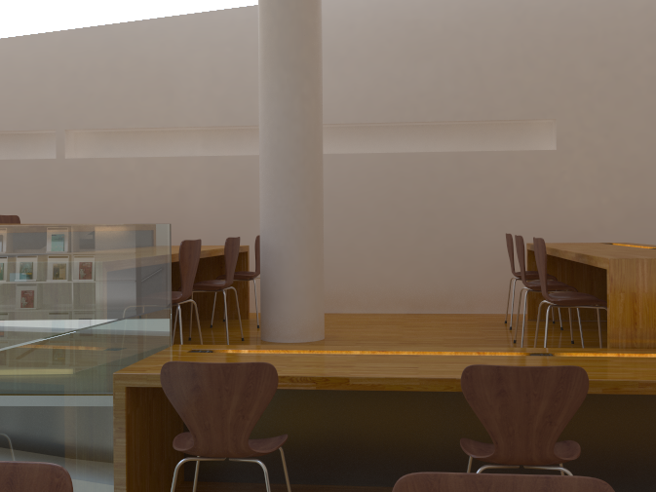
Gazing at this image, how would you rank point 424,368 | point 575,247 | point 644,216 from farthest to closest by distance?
point 644,216
point 575,247
point 424,368

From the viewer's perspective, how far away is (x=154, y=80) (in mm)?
7643

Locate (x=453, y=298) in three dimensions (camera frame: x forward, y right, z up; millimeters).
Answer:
(7382, 1072, -448)

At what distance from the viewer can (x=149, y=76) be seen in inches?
301

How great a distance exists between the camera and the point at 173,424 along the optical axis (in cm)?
372

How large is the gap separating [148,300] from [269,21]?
8.09 ft

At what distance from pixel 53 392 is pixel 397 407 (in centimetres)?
151

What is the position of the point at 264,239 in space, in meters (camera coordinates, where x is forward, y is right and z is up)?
(5.70, -0.42, 0.05)

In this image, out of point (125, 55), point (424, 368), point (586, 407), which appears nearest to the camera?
point (424, 368)

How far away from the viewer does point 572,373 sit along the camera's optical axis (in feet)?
8.74

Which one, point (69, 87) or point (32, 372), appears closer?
point (32, 372)

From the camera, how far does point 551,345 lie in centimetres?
541

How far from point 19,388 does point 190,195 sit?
5.06 metres

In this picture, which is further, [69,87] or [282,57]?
[69,87]

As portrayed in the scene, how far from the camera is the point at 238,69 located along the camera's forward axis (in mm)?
7553

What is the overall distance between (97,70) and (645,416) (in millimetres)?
5770

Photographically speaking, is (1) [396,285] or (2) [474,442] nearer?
(2) [474,442]

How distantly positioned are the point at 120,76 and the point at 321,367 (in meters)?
5.21

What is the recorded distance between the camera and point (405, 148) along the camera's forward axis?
7616 millimetres

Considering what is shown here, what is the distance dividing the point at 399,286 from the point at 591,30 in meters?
2.68

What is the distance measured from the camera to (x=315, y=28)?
5662 mm

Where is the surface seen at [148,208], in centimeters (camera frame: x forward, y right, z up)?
(768, -159, 33)

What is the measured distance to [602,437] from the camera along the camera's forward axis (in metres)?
3.64
